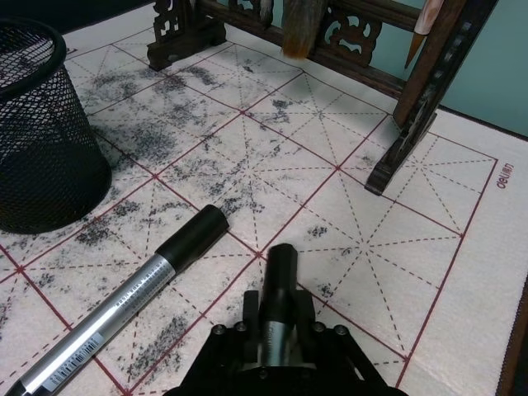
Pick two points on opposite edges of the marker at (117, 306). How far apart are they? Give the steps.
Real size: about 1.6 cm
Opposite edges: (108, 297), (129, 319)
Size in the image = sqrt((129 - 108)^2 + (319 - 297)^2) = 30 px
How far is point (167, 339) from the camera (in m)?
0.174
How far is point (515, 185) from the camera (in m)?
0.257
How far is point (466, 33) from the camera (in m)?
0.187
